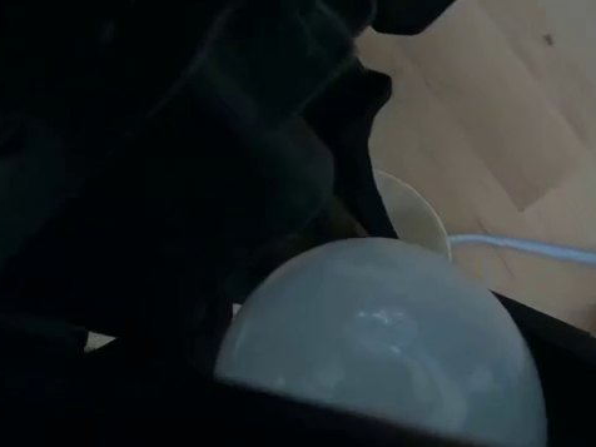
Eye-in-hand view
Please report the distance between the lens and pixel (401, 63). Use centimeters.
Its depth is about 19.0 centimeters.
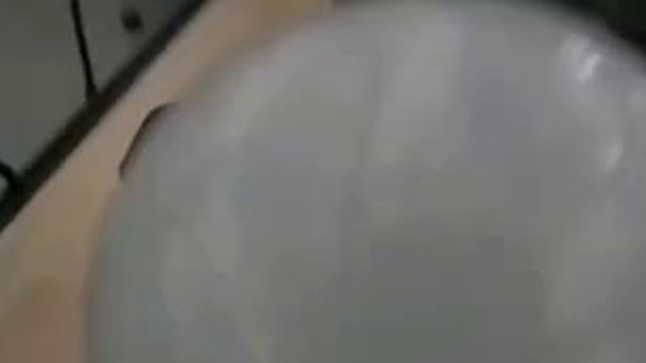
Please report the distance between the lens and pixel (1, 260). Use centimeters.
Its depth is about 29.3 centimeters.
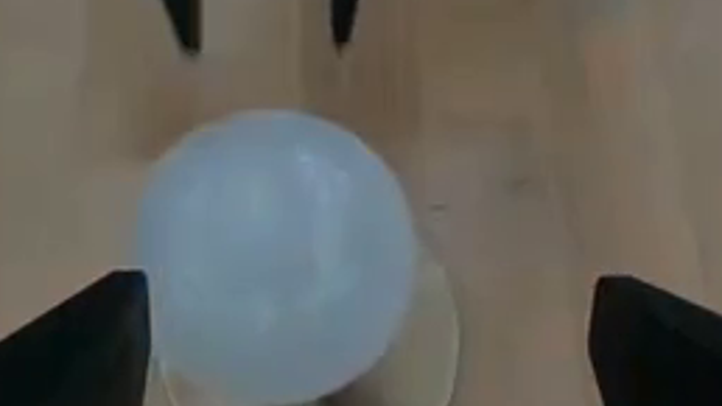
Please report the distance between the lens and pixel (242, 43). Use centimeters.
Its depth is about 33.9 centimeters.
